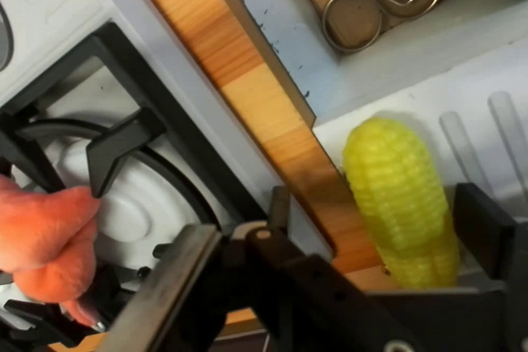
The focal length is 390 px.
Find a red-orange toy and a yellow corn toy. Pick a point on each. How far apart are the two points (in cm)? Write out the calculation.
Red-orange toy: pixel (36, 230), depth: about 15.2 cm
Yellow corn toy: pixel (400, 193), depth: about 14.6 cm
Difference in the image plane: about 14.3 cm
Depth difference = 15.2 - 14.6 = 0.6 cm
Distance = sqrt(difference in the image plane^2 + depth difference^2) = sqrt(14.3^2 + 0.6^2) = 14.3 cm
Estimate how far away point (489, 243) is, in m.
0.131
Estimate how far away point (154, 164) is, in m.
0.151
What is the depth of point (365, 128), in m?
0.150
